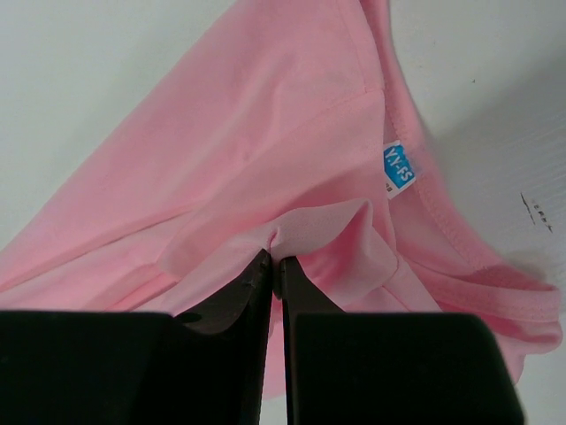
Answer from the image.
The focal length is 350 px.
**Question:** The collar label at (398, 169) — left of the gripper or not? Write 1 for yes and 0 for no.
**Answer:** 0

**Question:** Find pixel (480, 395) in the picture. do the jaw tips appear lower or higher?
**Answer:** higher

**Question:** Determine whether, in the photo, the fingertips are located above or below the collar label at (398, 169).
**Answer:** below

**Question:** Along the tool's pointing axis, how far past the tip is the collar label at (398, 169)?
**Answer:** 49 mm

